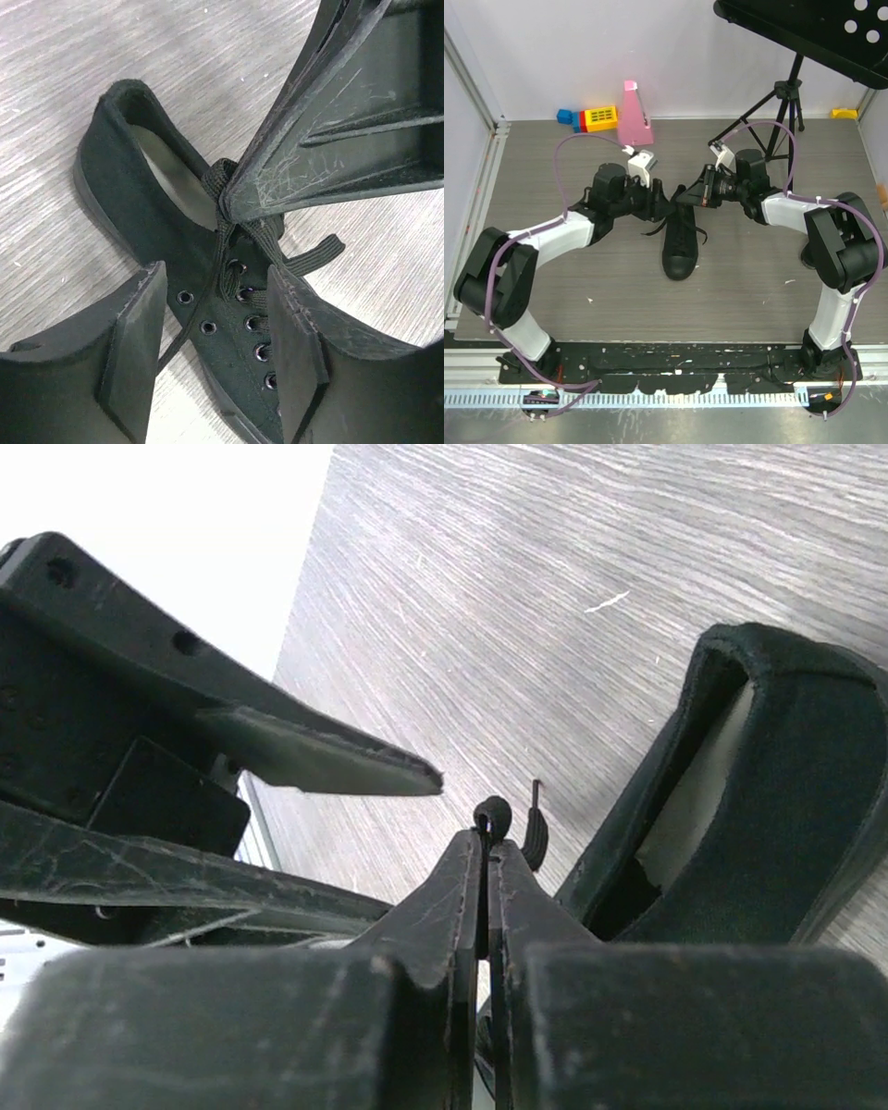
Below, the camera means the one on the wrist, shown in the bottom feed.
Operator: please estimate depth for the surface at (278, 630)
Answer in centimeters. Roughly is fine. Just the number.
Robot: 67
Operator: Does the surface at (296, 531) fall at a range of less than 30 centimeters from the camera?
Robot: No.
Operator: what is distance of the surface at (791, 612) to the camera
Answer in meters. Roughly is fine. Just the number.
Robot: 0.19
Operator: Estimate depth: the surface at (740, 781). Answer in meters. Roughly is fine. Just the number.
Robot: 0.14
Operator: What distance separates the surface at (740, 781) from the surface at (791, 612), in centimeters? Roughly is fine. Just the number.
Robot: 9
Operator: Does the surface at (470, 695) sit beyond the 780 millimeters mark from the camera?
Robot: No.
